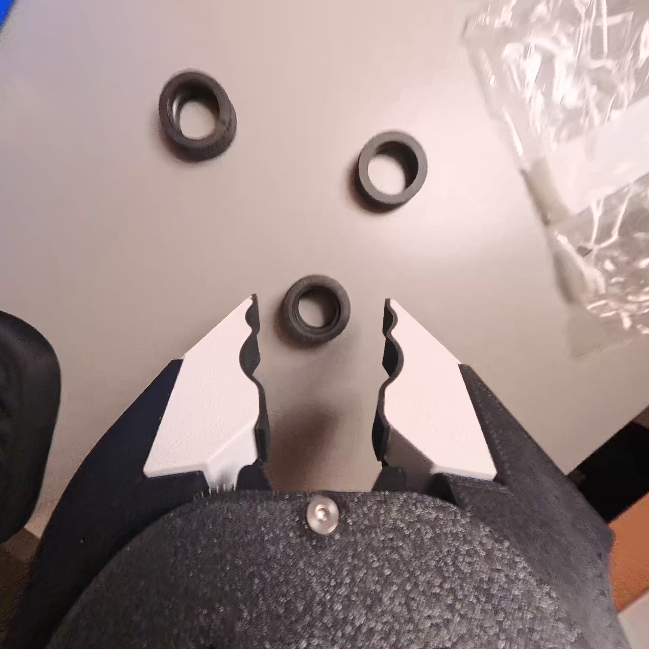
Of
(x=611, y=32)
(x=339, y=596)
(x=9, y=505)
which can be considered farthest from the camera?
(x=9, y=505)

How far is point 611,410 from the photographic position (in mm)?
199

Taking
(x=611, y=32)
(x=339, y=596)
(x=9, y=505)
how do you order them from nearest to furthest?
(x=339, y=596), (x=611, y=32), (x=9, y=505)

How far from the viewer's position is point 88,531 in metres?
0.051

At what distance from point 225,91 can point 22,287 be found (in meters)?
0.191

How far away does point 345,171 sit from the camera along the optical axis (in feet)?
0.580

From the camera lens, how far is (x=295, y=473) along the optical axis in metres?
0.208

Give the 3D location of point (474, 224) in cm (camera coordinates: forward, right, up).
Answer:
(18.1, 10.0, 6.6)

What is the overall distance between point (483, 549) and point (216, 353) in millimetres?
84

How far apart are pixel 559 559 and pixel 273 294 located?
0.172 meters

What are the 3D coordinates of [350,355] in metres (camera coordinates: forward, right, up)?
(0.194, 0.018, -0.022)

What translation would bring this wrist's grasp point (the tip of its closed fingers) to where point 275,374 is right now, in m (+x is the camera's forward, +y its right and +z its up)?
(0.044, -0.035, -0.050)

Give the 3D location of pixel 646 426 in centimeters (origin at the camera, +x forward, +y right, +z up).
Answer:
(20.4, 24.1, -7.6)

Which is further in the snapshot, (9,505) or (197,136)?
(9,505)

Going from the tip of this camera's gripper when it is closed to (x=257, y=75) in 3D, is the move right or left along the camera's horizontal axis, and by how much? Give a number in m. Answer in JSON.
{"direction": "left", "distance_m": 0.041}

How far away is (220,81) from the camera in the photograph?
6.67 inches

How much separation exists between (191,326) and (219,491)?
14.9 cm

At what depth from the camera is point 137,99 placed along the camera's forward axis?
0.561 ft

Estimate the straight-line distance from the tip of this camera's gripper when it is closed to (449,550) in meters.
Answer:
0.121

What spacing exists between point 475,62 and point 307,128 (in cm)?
11.0

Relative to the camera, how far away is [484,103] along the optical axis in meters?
0.170

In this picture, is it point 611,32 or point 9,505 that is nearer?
point 611,32

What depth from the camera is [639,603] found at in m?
0.147

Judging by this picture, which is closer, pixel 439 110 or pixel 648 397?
pixel 439 110

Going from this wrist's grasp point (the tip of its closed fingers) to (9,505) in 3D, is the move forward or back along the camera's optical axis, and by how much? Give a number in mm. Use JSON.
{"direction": "forward", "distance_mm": 41}

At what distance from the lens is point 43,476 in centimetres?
20.8

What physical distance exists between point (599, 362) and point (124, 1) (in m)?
0.387
